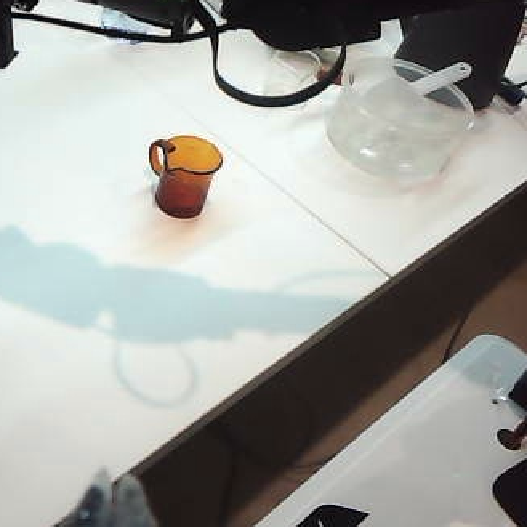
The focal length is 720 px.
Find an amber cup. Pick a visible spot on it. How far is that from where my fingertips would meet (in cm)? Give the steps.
Where the fingertips would meet: pixel (110, 514), depth ≈ 9.5 cm
Amber cup: pixel (188, 160), depth ≈ 69.0 cm
Forward = object depth − fingertip depth = 69.0 − 9.5 = 59.5 cm
Right of the fingertips ≈ 1.5 cm
Down from the fingertips ≈ -9.7 cm
Total distance = √(forward² + right² + down²) = √(59.5² + 1.5² + (-9.7)²) = 60.3 cm
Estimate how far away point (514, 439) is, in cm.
60.9
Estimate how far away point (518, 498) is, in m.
0.57
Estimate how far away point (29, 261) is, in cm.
63.5
